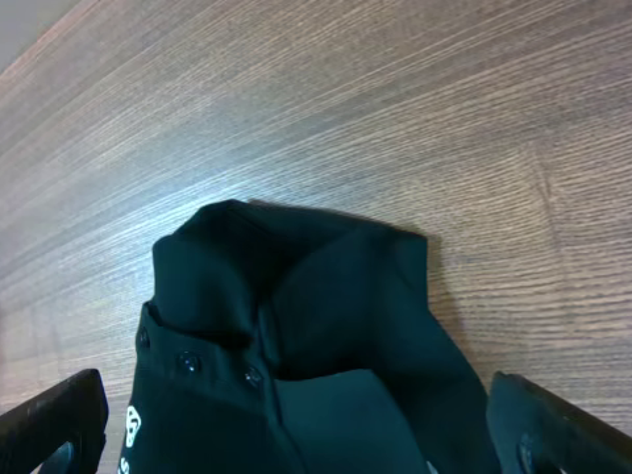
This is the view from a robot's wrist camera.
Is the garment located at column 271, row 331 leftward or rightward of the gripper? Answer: It's left for the garment located at column 271, row 331.
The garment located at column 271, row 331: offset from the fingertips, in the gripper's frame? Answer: Go 2.1 cm left, 8.0 cm down and 12.7 cm forward.
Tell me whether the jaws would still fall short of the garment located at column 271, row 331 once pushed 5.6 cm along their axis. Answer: Yes
